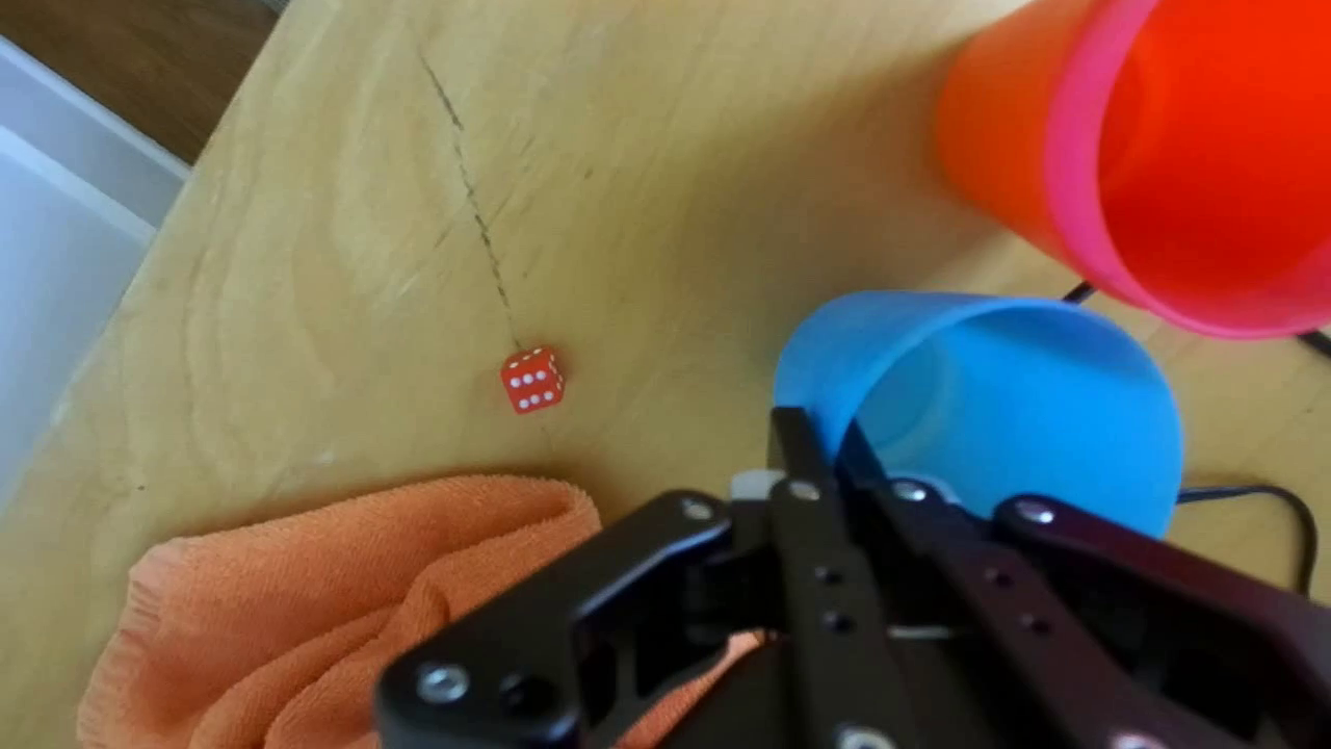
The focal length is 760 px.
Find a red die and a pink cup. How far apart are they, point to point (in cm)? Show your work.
Red die: at (533, 381), depth ≈ 23.2 cm
Pink cup: at (1076, 168), depth ≈ 14.0 cm
Offset in the image plane ≈ 12.2 cm
Depth offset = 23.2 − 14.0 = 9.2 cm
Total distance = √(offset in the image plane² + depth offset²) = √(12.2² + 9.2²) = 15.3 cm
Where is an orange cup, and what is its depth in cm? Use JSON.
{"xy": [989, 125], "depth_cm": 18.2}
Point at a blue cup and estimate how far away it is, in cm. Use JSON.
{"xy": [1049, 394], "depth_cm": 18.6}
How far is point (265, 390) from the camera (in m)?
0.245
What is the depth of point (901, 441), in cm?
23.4
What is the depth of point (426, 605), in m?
0.243
